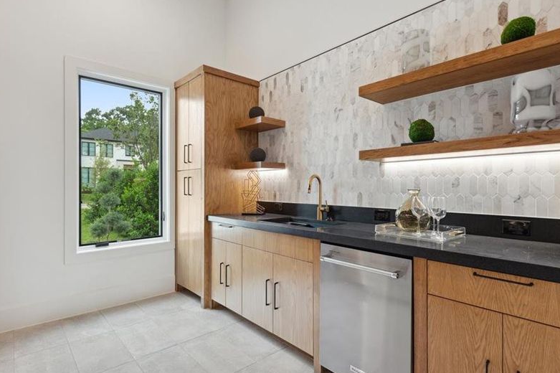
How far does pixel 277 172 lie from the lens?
3.26 metres

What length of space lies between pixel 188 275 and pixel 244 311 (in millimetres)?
1019

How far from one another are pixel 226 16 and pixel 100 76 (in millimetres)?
1838

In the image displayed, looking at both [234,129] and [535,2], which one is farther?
[234,129]

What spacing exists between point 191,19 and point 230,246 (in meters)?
2.82

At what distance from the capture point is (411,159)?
6.91 feet

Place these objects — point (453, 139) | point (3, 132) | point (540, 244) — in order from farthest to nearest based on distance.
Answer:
point (3, 132), point (453, 139), point (540, 244)

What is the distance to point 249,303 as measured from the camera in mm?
2587

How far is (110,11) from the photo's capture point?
10.5ft

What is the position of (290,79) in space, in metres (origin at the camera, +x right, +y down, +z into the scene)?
(0.11, -1.10, 3.11)

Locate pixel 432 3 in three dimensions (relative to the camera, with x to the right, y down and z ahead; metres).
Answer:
(1.05, -1.27, 2.04)

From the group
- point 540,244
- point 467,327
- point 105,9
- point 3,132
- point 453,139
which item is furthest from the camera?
point 105,9

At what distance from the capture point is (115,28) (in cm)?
322

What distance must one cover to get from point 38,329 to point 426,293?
122 inches

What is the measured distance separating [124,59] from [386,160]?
9.44ft

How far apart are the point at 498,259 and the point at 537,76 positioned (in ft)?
3.28

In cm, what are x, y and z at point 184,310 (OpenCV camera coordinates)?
(-92, 121, 306)

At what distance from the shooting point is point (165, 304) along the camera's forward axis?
3237 mm

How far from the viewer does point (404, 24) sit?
2.20 meters

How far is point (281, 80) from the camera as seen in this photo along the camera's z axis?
323cm

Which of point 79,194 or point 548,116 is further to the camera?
point 79,194

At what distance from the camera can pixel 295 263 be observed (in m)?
2.15

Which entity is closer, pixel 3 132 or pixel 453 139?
pixel 453 139
